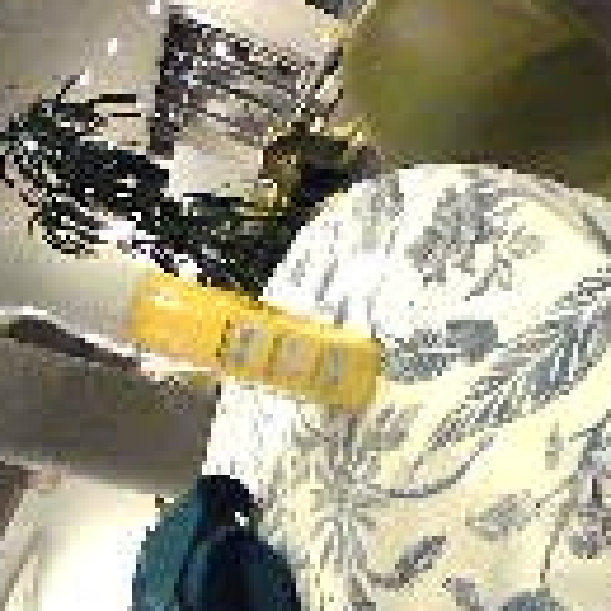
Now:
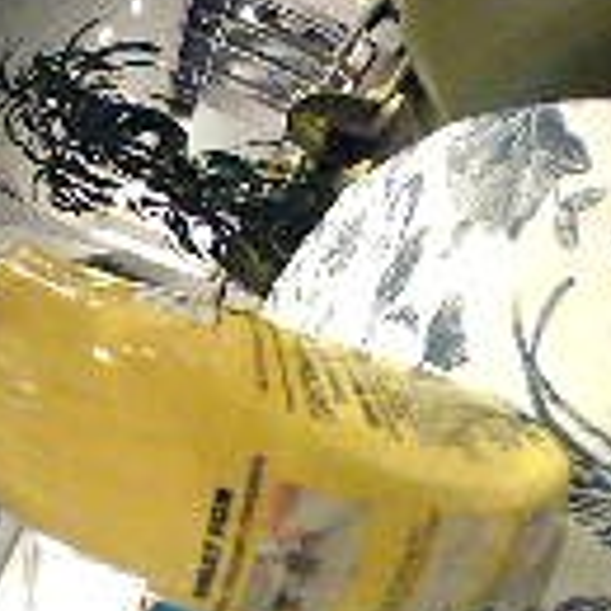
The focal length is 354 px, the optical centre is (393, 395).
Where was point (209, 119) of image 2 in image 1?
[189, 159]
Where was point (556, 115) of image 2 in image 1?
[398, 179]
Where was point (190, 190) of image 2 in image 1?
[175, 229]
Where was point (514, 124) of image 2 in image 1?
[380, 187]
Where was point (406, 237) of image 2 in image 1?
[330, 261]
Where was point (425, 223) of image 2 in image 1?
[339, 250]
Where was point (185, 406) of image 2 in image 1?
[220, 303]
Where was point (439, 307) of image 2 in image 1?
[340, 302]
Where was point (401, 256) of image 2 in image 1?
[327, 273]
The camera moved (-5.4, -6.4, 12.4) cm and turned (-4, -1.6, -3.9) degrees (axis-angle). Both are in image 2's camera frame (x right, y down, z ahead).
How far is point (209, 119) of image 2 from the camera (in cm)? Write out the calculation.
In image 1: (189, 159)
Lens distortion: too large to triangulate
Estimated depth ≈ 355.5 cm
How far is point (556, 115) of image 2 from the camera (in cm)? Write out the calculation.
In image 1: (398, 179)
Lens distortion: too large to triangulate
Estimated depth ≈ 13.1 cm
